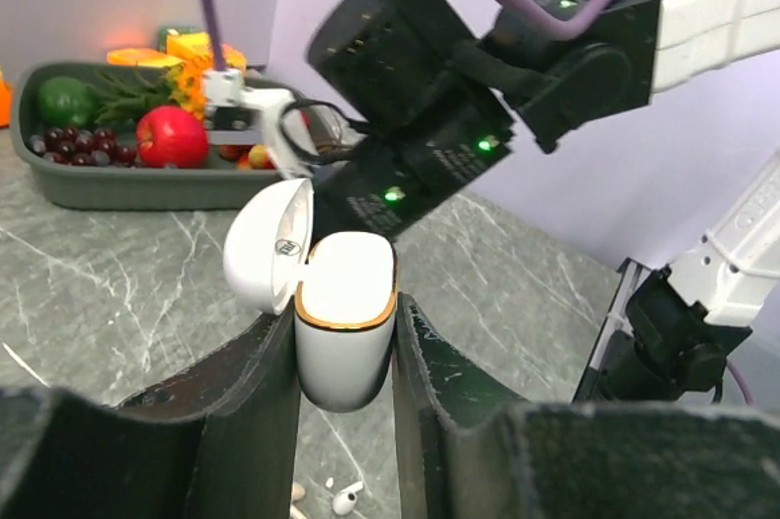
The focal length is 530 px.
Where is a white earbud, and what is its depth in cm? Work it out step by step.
Location: (345, 498)
Edges: (334, 512), (363, 482)
Size in the image = sqrt((363 - 334)^2 + (512 - 482)^2) = 42 px
Real size ≈ 3.0 cm
Distance = focal length * real size / size in the image = 530 * 3.0 / 42 = 37.9 cm
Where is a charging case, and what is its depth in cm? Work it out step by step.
Location: (340, 283)
Edges: (259, 192), (384, 372)
Size in the image = sqrt((384 - 259)^2 + (372 - 192)^2) = 219 px
Real size ≈ 5.1 cm
Distance = focal length * real size / size in the image = 530 * 5.1 / 219 = 12.3 cm
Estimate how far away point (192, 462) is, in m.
0.06
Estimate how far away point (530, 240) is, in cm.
73.9
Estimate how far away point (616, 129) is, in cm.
70.3
